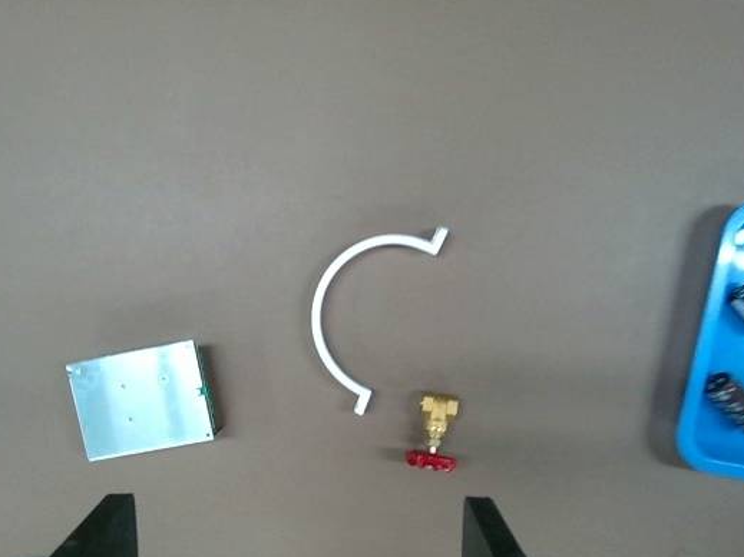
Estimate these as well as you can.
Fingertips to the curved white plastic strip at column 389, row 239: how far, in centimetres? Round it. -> 40
